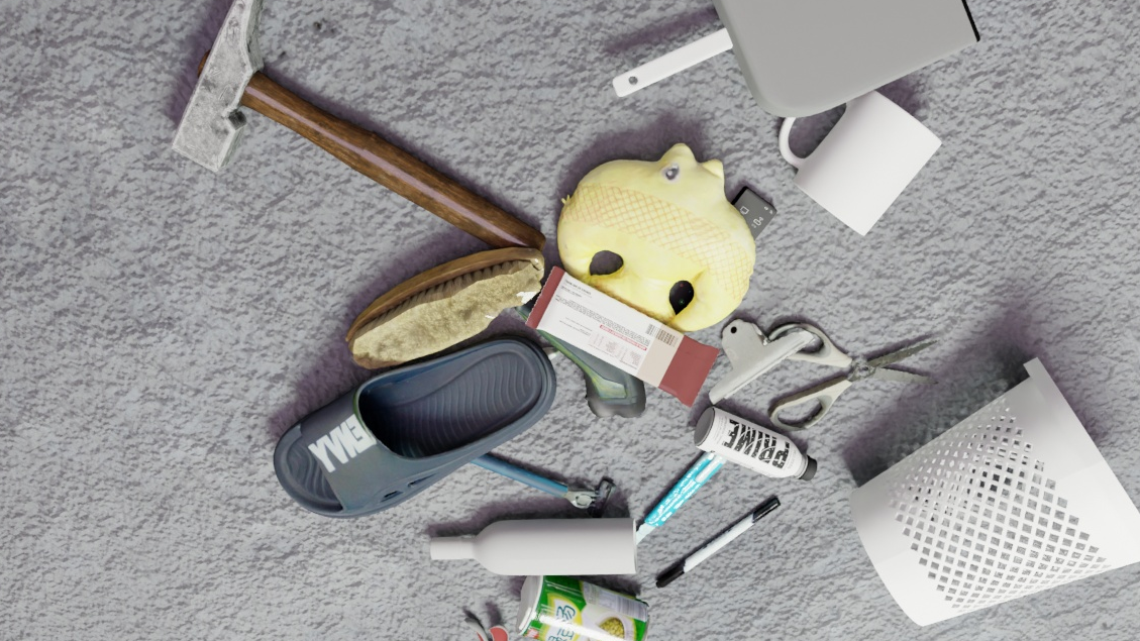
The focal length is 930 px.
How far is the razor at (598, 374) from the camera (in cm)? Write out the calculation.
Edges: (517, 309), (643, 412)
Real span across the line of sight ≈ 14.3 cm
Span in pixels = √((643 − 517)² + (412 − 309)²) = 163 px
Distance from the camera = focal length × real span ÷ span in pixels = 930 × 14.3 ÷ 163 = 81.6 cm
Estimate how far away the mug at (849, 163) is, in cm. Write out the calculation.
Edges: (784, 119), (888, 208)
Real span across the line of sight ≈ 11.0 cm
Span in pixels = √((888 − 784)² + (208 − 119)²) = 137 px
Distance from the camera = focal length × real span ÷ span in pixels = 930 × 11.0 ÷ 137 = 74.7 cm
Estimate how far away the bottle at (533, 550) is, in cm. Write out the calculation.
Edges: (429, 549), (635, 546)
Real span across the line of sight ≈ 19.7 cm
Span in pixels = √((635 − 429)² + (549 − 546)²) = 206 px
Distance from the camera = focal length × real span ÷ span in pixels = 930 × 19.7 ÷ 206 = 88.9 cm
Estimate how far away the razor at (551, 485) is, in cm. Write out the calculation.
Edges: (484, 454), (605, 506)
Real span across the line of sight ≈ 12.4 cm
Span in pixels = √((605 − 484)² + (506 − 454)²) = 132 px
Distance from the camera = focal length × real span ÷ span in pixels = 930 × 12.4 ÷ 132 = 87.4 cm
